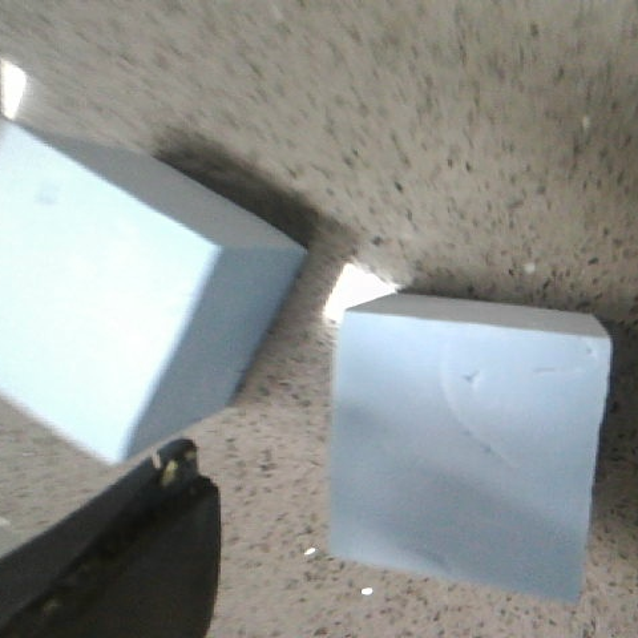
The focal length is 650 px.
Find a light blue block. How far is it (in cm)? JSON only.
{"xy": [471, 402], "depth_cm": 14.2}
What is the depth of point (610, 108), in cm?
18.5
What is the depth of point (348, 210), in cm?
20.2
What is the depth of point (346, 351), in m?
0.146
